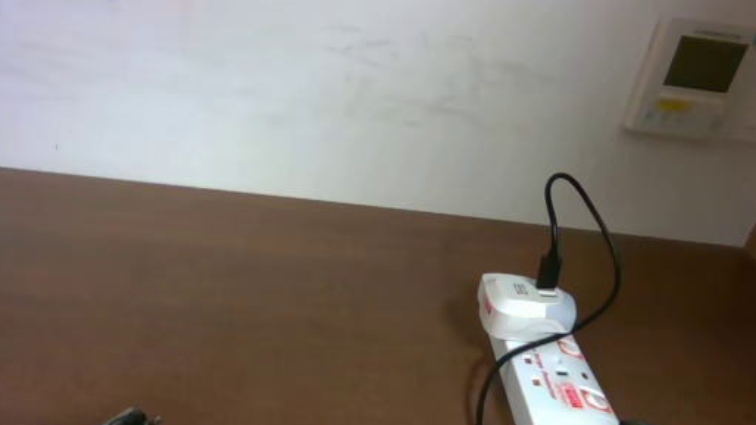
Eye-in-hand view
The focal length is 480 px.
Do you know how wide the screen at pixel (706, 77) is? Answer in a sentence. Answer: A gripper closing on the screen at pixel (706, 77) needs an opening of about 5.4 centimetres.
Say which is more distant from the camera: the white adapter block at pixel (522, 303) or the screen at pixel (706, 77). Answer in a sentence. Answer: Given the white adapter block at pixel (522, 303) and the screen at pixel (706, 77), the farther one from the lens is the screen.
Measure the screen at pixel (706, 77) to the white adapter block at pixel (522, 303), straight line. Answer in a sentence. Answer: Taking depth into account, the screen at pixel (706, 77) and the white adapter block at pixel (522, 303) are 40.9 centimetres apart.
